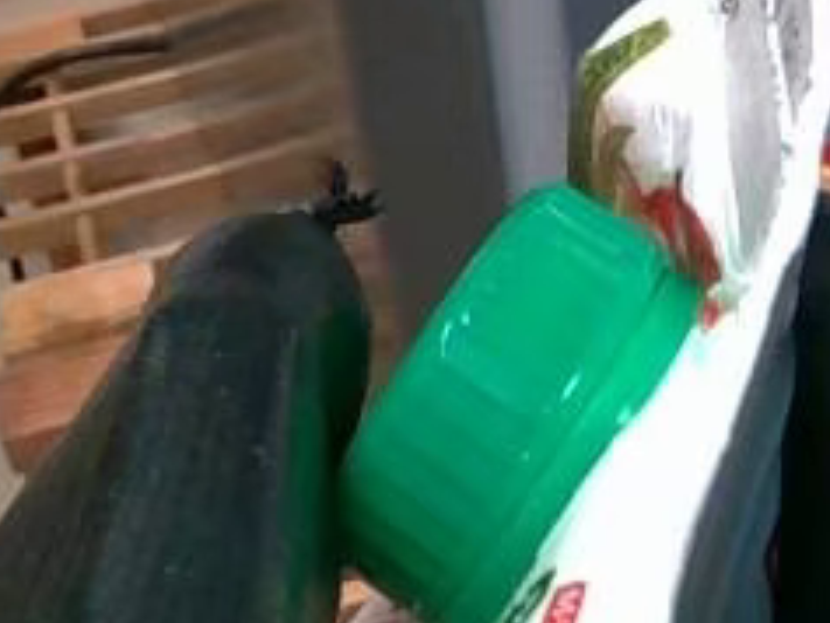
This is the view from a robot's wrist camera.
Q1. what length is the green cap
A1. Around 2.5 centimetres

